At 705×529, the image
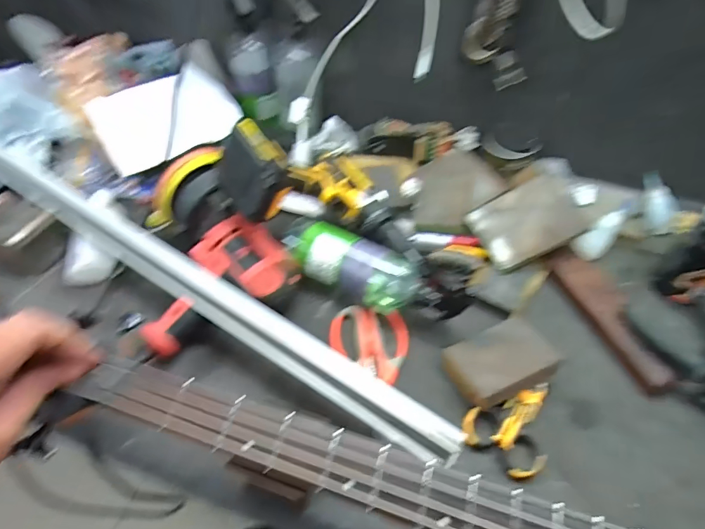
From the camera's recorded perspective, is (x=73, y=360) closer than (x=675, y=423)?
Yes

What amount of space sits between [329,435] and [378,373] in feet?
0.438

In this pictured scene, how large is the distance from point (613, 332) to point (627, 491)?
0.163 metres

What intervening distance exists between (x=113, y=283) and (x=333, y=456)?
368mm

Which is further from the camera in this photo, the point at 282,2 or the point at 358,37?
the point at 358,37

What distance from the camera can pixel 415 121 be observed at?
67.3 centimetres

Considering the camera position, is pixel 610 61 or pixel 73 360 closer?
pixel 73 360

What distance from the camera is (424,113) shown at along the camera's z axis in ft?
2.176

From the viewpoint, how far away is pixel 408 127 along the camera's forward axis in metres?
0.656

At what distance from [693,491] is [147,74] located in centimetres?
88.2

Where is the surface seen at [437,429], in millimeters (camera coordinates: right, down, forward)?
(79, 153, 379)

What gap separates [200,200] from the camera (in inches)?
19.42

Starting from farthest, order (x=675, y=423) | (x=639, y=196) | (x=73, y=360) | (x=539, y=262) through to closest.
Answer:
(x=639, y=196), (x=539, y=262), (x=675, y=423), (x=73, y=360)

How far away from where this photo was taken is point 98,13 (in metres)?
0.645

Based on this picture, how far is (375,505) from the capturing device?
29.5cm

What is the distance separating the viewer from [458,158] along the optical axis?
0.631 m

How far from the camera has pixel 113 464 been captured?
412 mm

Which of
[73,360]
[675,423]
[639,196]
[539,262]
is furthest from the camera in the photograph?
[639,196]

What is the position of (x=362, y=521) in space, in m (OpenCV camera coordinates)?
(0.009, 0.224, 0.356)

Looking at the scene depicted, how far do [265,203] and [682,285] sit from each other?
1.635 feet

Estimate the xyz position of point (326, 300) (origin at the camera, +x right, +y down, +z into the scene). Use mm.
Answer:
(-32, 46, 514)

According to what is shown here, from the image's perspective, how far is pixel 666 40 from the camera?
494 mm

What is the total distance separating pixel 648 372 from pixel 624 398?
0.038 metres
